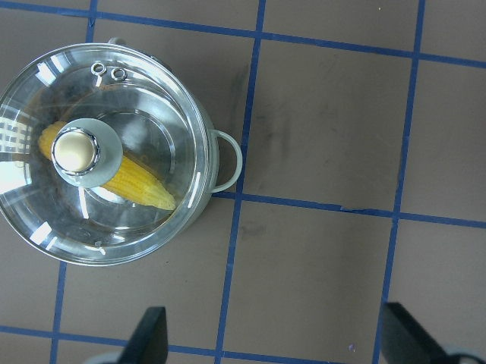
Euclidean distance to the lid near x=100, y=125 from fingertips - 27 cm
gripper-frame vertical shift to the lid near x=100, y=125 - 10 cm up
